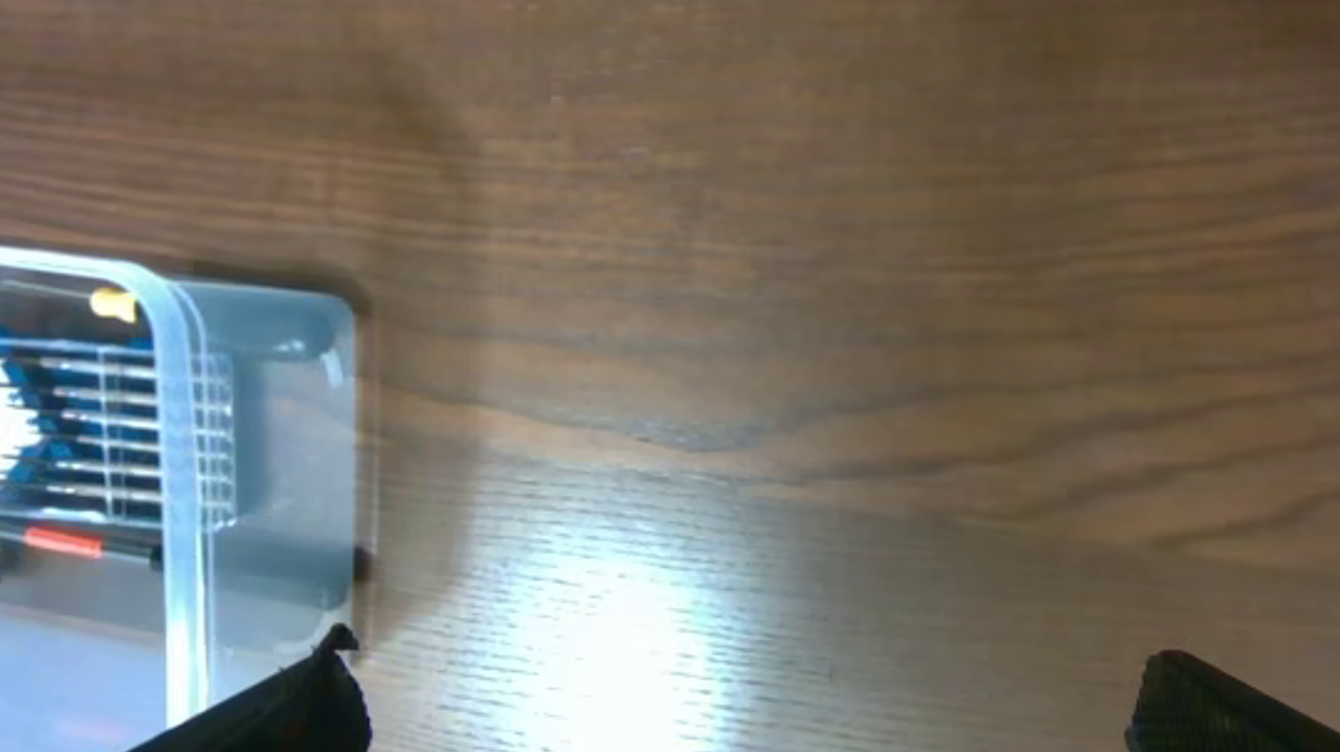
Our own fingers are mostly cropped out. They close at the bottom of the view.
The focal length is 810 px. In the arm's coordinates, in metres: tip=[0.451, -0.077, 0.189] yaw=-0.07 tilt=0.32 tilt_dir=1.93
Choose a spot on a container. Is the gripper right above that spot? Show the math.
Container: pixel (107, 646)
Where the gripper would land: (821, 444)
Error right in the picture ~ -0.317 m
Error up in the picture ~ -0.101 m
Picture right, in the arm's axes = (cos(yaw), sin(yaw)) = (cos(-0.07), sin(-0.07)) = (0.998, -0.070)
Picture up, in the arm's axes = (-sin(yaw), cos(yaw)) = (0.070, 0.998)
Move = error right * picture right + error up * picture up = -0.317 * (0.998, -0.070) + (-0.101) * (0.070, 0.998) = (-0.323, -0.079) m
Goal = tip + move = (0.451, -0.077) + (-0.323, -0.079) = (0.128, -0.156) m
Distance to move = sqrt((-0.323)**2 + (-0.079)**2) = 0.333 m
Lined up (within 0.02 m)? 0.333 >= 0.02, so no
